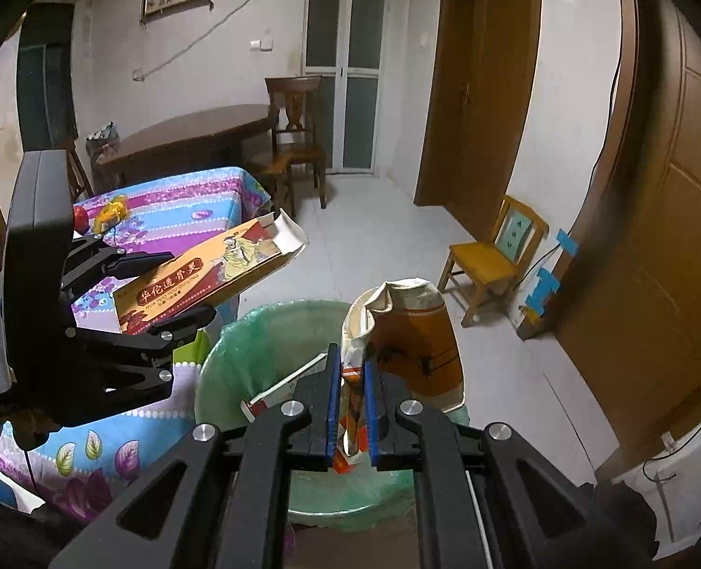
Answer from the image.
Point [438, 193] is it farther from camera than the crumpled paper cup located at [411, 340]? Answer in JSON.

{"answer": true}

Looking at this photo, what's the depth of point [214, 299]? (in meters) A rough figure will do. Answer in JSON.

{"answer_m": 0.2}

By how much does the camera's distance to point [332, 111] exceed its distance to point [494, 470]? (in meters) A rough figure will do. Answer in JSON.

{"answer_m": 2.1}

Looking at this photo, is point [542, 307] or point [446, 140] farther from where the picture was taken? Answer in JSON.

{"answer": "point [446, 140]"}

